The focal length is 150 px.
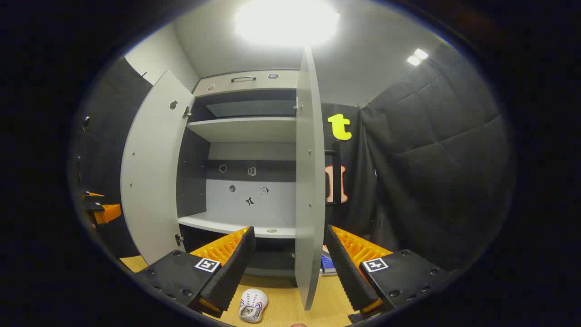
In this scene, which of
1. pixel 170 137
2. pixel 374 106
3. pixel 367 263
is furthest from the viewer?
pixel 374 106

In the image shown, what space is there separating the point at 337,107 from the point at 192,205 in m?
1.378

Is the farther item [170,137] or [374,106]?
[374,106]

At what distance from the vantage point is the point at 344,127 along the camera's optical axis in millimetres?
1154

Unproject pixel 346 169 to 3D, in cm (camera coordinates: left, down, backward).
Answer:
(-41.9, 2.3, -106.5)

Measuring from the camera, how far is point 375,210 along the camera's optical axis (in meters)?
0.948

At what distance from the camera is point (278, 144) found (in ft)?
2.423

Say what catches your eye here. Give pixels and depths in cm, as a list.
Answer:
- cabinet (245, 136): 65.7 cm

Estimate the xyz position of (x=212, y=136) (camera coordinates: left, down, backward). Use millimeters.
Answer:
(391, -172, -622)

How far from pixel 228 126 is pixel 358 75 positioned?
1.189 m

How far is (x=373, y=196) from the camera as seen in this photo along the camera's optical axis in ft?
3.182

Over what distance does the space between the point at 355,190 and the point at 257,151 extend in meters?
0.795

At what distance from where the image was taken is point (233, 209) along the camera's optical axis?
2.162 ft

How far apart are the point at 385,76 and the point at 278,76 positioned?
1063mm

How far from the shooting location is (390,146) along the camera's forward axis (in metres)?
0.812

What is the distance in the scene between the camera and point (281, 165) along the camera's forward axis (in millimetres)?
718

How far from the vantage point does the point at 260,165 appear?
711mm

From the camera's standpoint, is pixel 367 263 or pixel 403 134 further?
pixel 403 134
